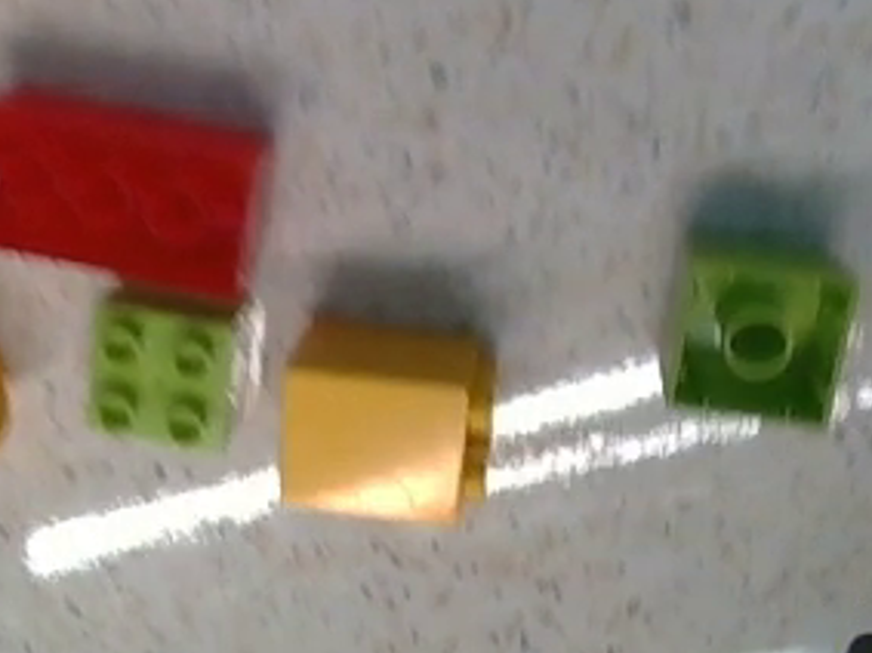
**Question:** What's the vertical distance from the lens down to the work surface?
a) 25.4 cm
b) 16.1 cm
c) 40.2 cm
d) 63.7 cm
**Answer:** a

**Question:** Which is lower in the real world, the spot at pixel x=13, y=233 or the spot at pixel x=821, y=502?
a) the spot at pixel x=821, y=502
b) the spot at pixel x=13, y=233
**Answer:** a

